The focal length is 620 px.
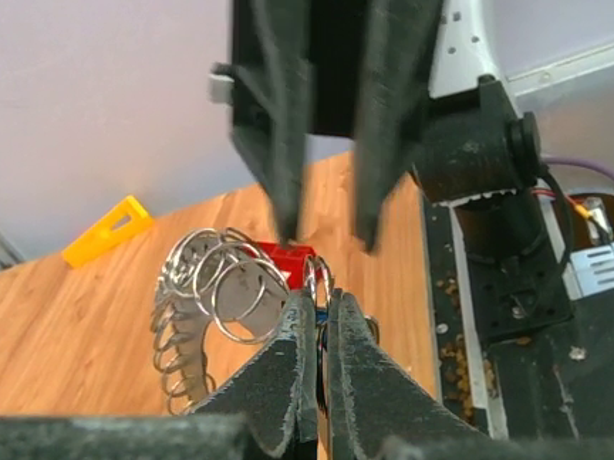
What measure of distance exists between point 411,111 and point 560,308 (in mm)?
295

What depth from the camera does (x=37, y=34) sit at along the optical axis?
779 millimetres

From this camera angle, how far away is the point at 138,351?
24.82 inches

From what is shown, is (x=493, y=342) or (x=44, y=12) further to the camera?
(x=44, y=12)

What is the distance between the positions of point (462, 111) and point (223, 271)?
0.984 feet

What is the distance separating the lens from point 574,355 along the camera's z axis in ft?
1.309

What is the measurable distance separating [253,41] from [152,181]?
72.6 cm

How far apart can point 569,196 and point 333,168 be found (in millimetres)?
299

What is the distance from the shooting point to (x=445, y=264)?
1.741 feet

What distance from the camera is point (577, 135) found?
59.1cm

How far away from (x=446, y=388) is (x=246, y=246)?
1.010 feet

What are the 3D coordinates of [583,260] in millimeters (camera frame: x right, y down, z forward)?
(214, 24, 465)

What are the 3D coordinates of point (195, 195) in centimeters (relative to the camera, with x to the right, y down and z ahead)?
(-16.1, -5.1, 90.2)

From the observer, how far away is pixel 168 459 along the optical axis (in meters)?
0.033

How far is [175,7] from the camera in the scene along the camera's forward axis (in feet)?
2.423

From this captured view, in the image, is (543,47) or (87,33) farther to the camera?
(87,33)

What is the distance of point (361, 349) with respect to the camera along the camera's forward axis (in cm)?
10.4

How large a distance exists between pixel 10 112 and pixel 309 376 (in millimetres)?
880

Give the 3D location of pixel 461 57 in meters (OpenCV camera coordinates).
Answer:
(0.112, -0.125, 0.440)

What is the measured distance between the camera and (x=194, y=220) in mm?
800

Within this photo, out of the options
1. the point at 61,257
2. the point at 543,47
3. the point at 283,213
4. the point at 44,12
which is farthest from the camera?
the point at 61,257

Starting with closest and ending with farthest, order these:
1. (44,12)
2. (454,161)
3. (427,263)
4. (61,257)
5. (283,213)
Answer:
(283,213) < (454,161) < (427,263) < (44,12) < (61,257)

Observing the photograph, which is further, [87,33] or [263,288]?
[87,33]
